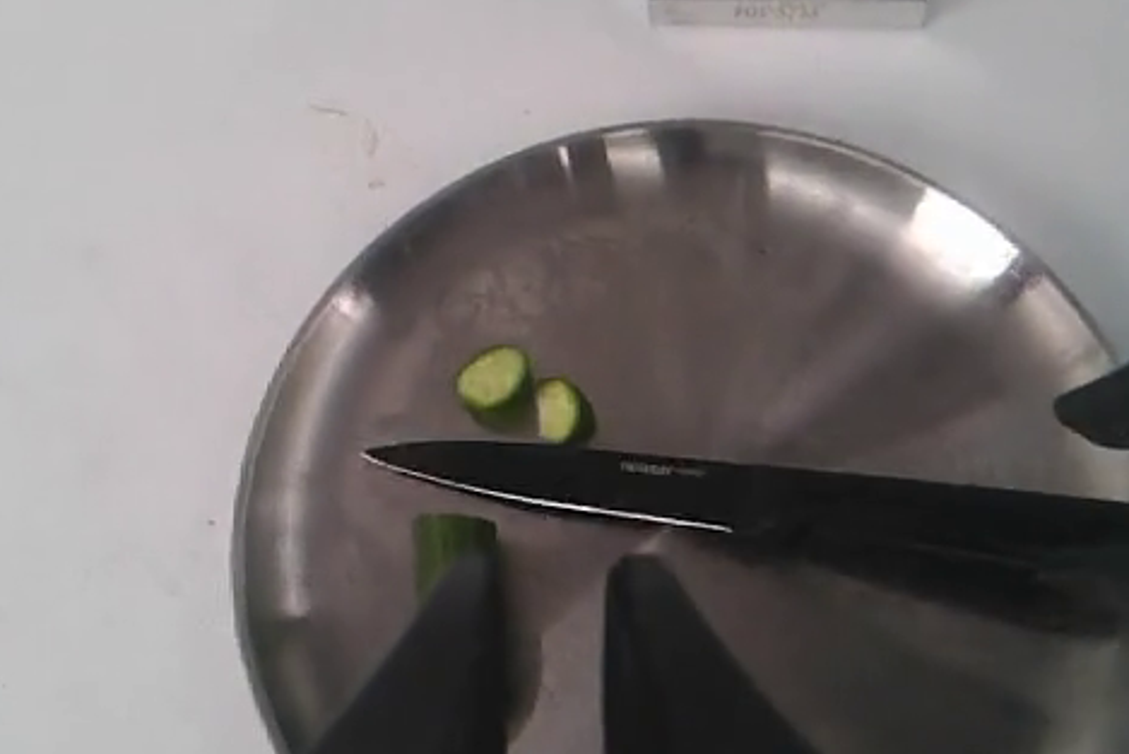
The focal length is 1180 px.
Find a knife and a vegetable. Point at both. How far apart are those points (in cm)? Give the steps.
Knife: at (769, 504), depth ≈ 32.6 cm
Vegetable: at (566, 420), depth ≈ 35.4 cm
Difference across the image ≈ 5.9 cm
Depth difference = 35.4 - 32.6 = 2.8 cm
Straight-line distance = sqrt(difference across the image^2 + depth difference^2) = sqrt(5.9^2 + 2.8^2) = 6.5 cm
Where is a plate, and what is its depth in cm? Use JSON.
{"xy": [764, 295], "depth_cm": 37.8}
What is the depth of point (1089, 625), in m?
0.319
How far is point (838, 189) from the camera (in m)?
0.385
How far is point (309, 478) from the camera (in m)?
0.355
